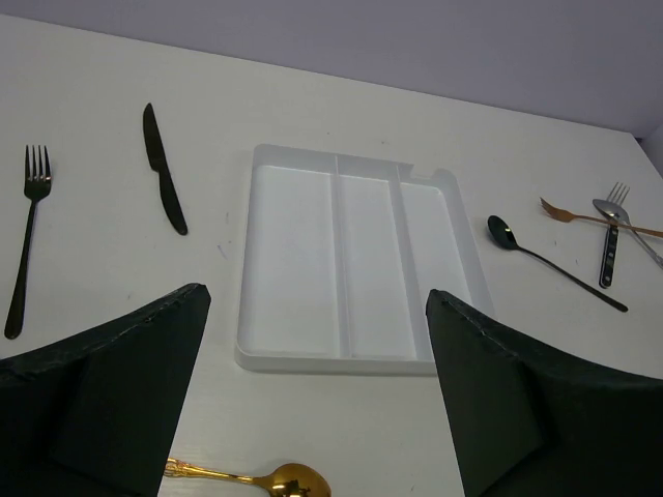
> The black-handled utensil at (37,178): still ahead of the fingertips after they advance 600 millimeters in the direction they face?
nope
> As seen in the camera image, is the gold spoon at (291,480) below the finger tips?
Yep.
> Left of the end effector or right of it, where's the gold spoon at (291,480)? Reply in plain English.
The gold spoon at (291,480) lies to the gripper's left.
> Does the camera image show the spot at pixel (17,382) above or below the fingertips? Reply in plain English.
The spot at pixel (17,382) appears below the fingertips in the camera image.
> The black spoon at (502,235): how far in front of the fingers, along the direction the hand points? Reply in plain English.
Ignoring sideways offset, the black spoon at (502,235) is ahead of the fingertips along the tool axis by 26.5 centimeters.
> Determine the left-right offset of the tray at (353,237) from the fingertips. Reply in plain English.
The lateral shift required before the jaws line up with the tray at (353,237) is 3.0 centimeters right.
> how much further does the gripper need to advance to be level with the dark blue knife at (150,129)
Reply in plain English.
The dark blue knife at (150,129) lies ahead of the gripper tips, along the gripper axis, by 35.0 centimeters.
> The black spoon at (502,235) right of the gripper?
yep
